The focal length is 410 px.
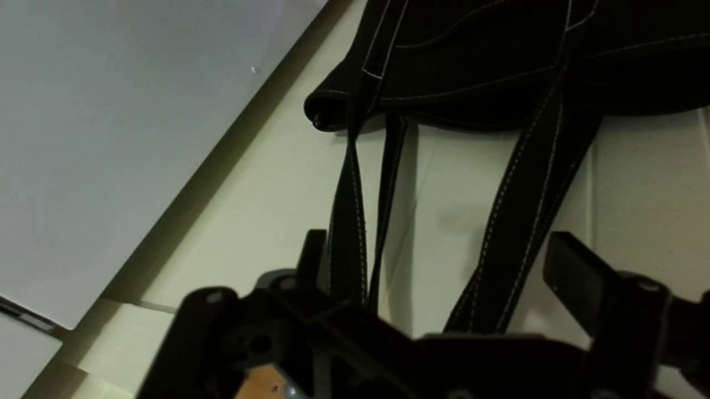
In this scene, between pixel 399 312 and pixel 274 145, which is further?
pixel 274 145

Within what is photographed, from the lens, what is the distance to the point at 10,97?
453mm

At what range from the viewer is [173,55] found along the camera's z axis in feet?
1.956

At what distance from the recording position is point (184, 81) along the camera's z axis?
61.0 cm

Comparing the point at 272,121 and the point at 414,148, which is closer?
the point at 414,148

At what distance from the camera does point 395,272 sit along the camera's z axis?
0.393 metres

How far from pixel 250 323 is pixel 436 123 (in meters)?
0.406

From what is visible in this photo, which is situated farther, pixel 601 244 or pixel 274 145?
pixel 274 145

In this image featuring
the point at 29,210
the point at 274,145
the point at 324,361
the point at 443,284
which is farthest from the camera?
the point at 274,145

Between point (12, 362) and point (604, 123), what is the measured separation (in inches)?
26.33

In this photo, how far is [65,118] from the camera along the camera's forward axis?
19.38 inches

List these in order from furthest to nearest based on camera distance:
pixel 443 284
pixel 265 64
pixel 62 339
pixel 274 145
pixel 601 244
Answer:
1. pixel 265 64
2. pixel 274 145
3. pixel 62 339
4. pixel 443 284
5. pixel 601 244

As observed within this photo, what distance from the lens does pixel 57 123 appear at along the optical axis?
48.7 centimetres

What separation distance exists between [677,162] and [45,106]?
0.646 meters

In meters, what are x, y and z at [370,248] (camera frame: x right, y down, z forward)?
(0.013, 0.049, 0.421)

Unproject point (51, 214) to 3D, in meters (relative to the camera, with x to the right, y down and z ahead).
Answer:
(-0.362, 0.016, 0.481)

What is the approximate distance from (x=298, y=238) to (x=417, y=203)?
15.2 centimetres

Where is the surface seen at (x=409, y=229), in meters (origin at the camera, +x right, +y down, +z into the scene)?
(0.052, 0.029, 0.419)

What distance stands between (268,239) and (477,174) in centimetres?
26.7

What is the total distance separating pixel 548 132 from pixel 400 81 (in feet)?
0.728

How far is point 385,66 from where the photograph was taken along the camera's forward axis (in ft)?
1.601

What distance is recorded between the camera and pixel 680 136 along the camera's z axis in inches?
13.49

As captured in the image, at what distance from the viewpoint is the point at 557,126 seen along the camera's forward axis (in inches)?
11.57
